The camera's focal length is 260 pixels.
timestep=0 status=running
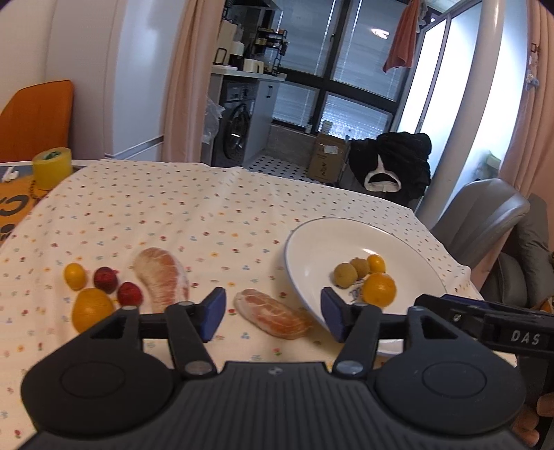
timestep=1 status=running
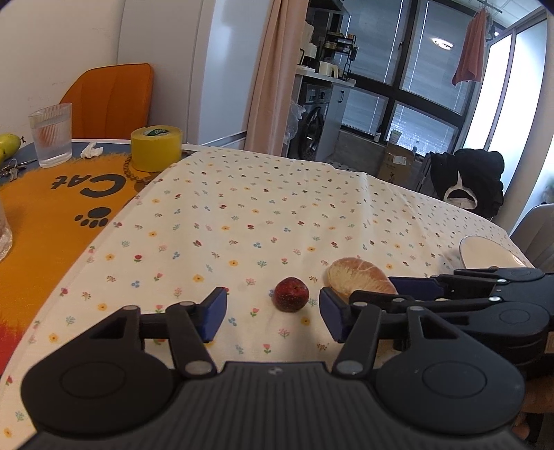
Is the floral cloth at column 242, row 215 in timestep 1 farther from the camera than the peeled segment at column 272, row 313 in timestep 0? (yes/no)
yes

